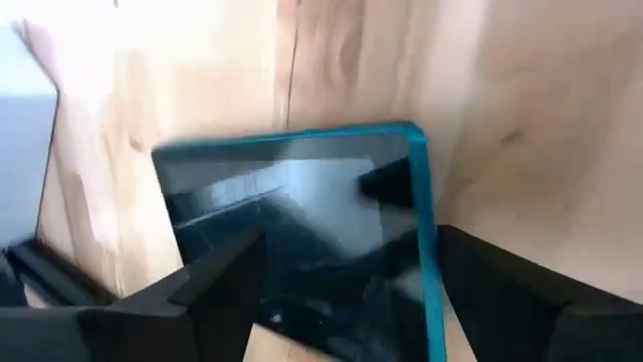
Give me the depth of the point at (515, 163).
[A] 127 mm
[B] 51 mm
[C] 80 mm
[D] 200 mm
Answer: A
How much distance lies between the point at (197, 312) and the point at (516, 260), point to point?
[A] 72 mm
[B] 137 mm
Answer: A
Give me the depth of the point at (544, 92).
[A] 116 mm
[B] 235 mm
Answer: A
what depth is the point at (197, 312) at
[A] 60 mm
[B] 19 mm
[C] 11 mm
[D] 34 mm
Answer: A
Which lies at the greater depth: the point at (275, 44) or the point at (52, 26)?
[A] the point at (52, 26)
[B] the point at (275, 44)
Answer: A
What is the depth value of the point at (556, 68)?
[A] 112 mm
[B] 193 mm
Answer: A
